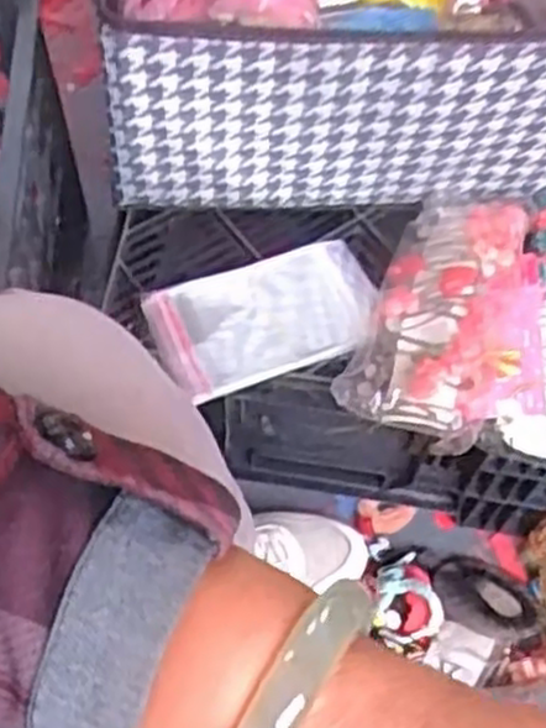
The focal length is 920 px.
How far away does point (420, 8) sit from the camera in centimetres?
73.0

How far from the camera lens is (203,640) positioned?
222mm

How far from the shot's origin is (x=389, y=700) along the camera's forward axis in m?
0.22

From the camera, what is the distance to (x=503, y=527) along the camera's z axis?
0.80m

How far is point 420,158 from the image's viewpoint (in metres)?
0.68

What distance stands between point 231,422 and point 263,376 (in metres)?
0.08

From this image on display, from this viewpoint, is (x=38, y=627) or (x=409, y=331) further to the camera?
(x=409, y=331)

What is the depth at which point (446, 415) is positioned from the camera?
0.59 meters

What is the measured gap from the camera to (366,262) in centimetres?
75.7

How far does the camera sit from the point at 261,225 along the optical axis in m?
0.77

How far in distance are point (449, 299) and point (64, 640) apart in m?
0.47

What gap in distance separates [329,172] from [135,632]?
0.51 meters

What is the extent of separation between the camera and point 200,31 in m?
0.57

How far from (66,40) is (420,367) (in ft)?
2.12

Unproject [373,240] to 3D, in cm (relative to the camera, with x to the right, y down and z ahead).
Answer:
(8.1, -9.9, 77.0)

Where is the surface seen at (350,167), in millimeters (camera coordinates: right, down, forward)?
(55, -139, 683)

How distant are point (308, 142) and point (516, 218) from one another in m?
0.16

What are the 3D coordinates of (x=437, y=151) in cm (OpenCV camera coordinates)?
(11.5, -14.7, 67.0)

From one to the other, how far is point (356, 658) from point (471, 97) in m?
0.47
